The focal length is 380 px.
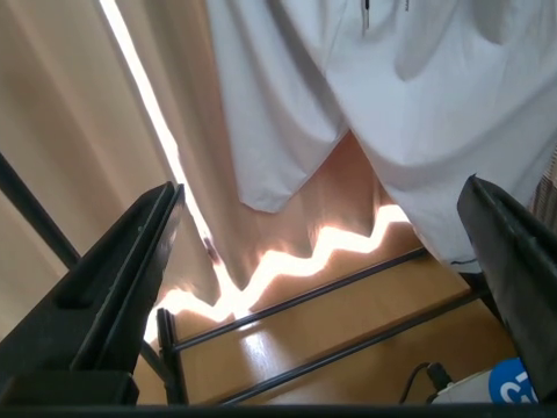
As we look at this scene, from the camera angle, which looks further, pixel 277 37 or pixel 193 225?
pixel 193 225

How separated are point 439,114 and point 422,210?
0.164m

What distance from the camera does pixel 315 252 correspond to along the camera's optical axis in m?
1.030

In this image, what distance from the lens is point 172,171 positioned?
2.341 ft

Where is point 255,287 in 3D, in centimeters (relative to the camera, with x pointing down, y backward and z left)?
(20.8, -102.2, 6.1)

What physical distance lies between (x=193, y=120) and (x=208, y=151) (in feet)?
0.237

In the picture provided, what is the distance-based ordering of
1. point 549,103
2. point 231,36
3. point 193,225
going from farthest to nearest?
point 193,225
point 231,36
point 549,103

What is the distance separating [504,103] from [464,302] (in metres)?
0.638

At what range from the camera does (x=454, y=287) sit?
96.6 cm

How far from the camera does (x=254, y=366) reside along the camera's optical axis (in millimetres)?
902

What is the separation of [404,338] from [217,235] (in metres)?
0.502

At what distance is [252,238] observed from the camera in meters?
0.928

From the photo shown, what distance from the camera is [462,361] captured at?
0.836 metres

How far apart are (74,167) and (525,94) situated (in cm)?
67.0

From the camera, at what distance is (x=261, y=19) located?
1.634ft

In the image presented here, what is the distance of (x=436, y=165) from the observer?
1.649 ft

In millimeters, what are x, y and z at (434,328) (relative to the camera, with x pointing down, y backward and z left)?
(285, -899, -374)

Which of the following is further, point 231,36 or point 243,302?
point 243,302

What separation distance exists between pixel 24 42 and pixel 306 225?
64.6 centimetres

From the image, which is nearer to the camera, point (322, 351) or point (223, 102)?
point (223, 102)

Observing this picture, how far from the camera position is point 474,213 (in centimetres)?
17.1

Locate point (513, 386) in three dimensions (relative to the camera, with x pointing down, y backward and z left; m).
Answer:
(0.246, -0.514, -0.326)

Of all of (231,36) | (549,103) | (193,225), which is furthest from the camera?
(193,225)
